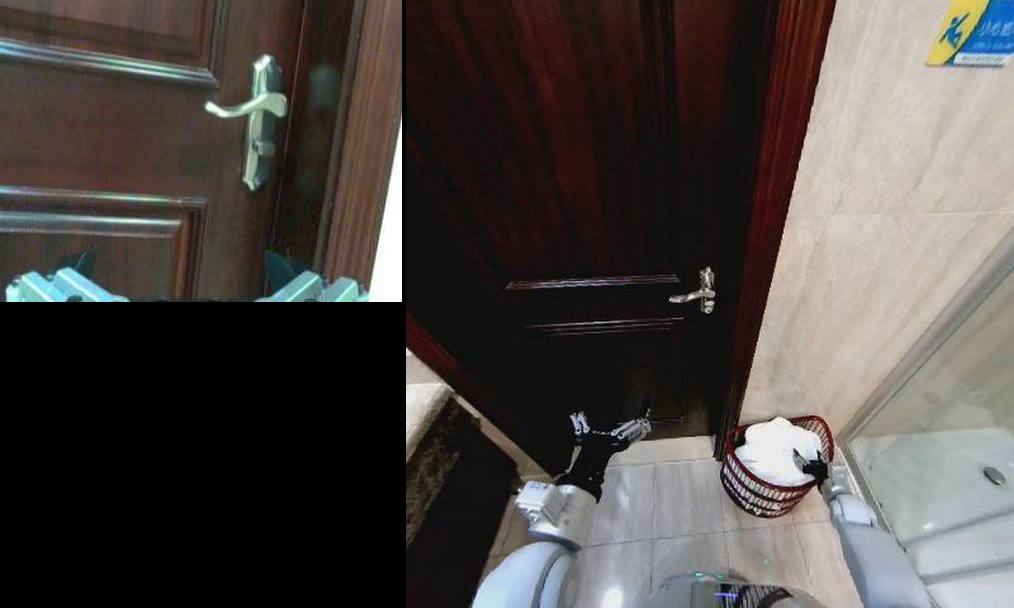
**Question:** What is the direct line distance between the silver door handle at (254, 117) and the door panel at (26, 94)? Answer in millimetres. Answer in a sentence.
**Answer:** The distance separating the silver door handle at (254, 117) and the door panel at (26, 94) is roughly 311 millimetres.

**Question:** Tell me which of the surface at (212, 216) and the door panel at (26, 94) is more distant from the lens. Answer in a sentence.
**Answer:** Of the surface at (212, 216) and the door panel at (26, 94), the more remote from the camera is the surface at (212, 216).

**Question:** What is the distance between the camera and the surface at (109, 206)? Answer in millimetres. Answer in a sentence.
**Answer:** Relative to the camera, the surface at (109, 206) sits at a depth of 486 millimetres.

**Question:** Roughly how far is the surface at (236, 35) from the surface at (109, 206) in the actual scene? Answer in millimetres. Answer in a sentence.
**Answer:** The real-world distance between the surface at (236, 35) and the surface at (109, 206) is approximately 254 millimetres.

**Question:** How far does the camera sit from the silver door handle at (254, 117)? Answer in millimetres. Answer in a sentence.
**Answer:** The silver door handle at (254, 117) is at a depth of 522 millimetres.

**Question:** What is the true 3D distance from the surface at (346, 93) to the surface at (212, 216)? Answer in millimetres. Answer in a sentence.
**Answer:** A straight line from the surface at (346, 93) to the surface at (212, 216) would be 223 millimetres long.

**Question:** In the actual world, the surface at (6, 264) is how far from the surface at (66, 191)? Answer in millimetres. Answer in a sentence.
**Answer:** Between the surface at (6, 264) and the surface at (66, 191), the distance is 111 millimetres.

